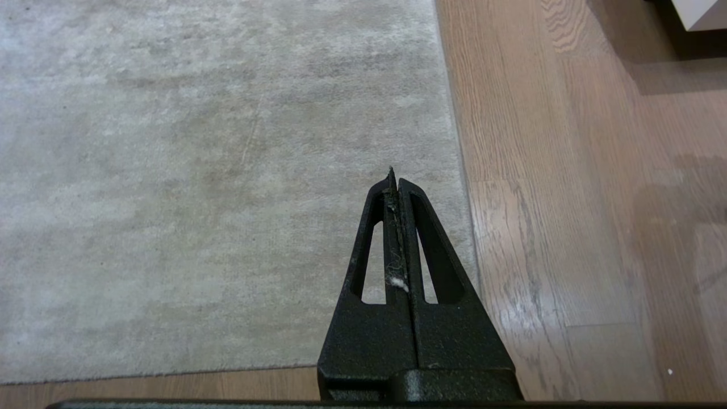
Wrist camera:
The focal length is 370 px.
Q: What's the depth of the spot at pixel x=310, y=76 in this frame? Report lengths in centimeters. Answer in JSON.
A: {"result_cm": 87.7}
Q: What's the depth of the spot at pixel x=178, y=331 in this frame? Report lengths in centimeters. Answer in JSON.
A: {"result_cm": 69.4}
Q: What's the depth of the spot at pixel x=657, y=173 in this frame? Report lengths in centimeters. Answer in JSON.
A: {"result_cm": 76.3}
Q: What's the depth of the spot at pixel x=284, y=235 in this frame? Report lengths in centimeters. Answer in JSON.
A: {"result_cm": 74.6}
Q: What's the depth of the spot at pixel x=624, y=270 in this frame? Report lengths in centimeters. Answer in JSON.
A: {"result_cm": 69.8}
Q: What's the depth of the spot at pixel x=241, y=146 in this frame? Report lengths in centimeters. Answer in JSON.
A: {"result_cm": 82.0}
